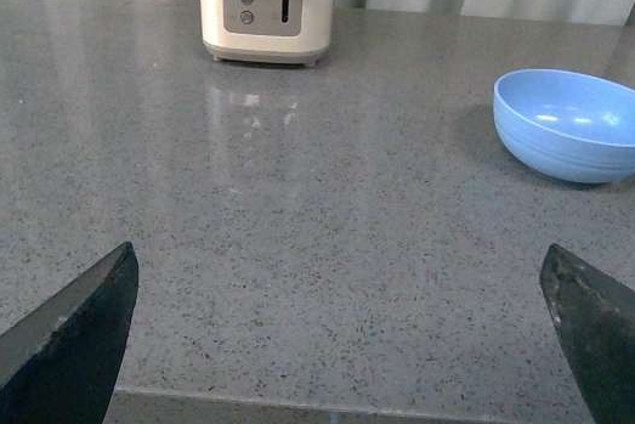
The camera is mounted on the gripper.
Q: Moving forward 200 mm along where it's aimed, does the hand stay short of the blue bowl at pixel x=596, y=109? (yes/no)
A: Yes.
Q: Is the blue bowl at pixel x=596, y=109 on the left or right of the gripper as seen in the photo?
A: Right.
